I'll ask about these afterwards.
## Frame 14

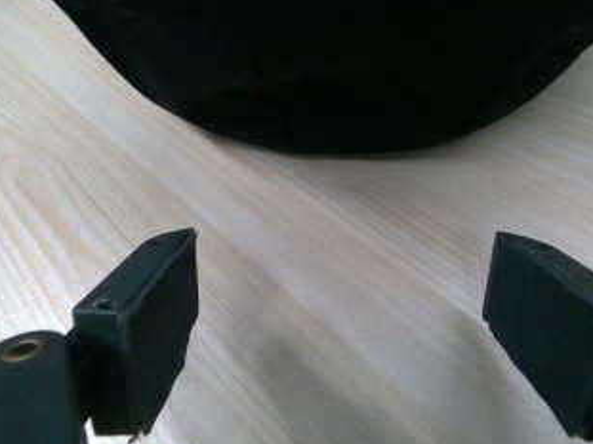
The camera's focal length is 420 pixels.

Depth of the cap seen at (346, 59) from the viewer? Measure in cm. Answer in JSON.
{"result_cm": 10.3}

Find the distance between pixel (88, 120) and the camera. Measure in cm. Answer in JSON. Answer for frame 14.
{"result_cm": 18.4}

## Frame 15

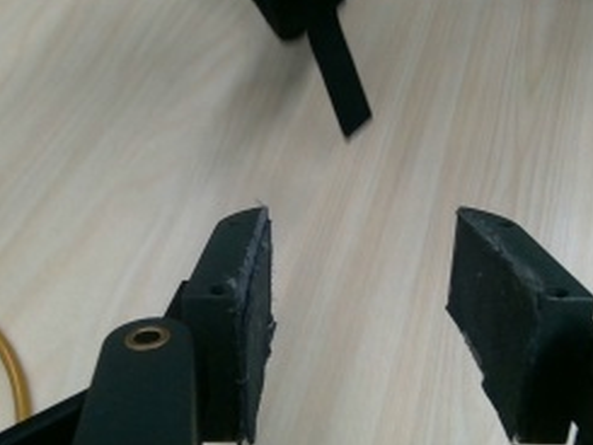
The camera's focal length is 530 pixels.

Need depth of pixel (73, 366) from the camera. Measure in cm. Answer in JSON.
{"result_cm": 21.9}

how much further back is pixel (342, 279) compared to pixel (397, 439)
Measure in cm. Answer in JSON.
{"result_cm": 3.5}

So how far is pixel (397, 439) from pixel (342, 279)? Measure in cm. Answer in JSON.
{"result_cm": 7.0}

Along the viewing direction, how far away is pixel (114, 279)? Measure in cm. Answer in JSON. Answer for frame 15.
{"result_cm": 23.9}

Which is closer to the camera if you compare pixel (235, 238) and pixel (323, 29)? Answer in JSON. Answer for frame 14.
{"result": "pixel (323, 29)"}

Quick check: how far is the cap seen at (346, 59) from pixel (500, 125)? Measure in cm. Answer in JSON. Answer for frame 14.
{"result_cm": 7.4}

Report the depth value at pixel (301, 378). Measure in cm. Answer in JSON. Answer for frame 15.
{"result_cm": 21.4}

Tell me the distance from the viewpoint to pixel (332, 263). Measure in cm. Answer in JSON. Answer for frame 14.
{"result_cm": 12.8}

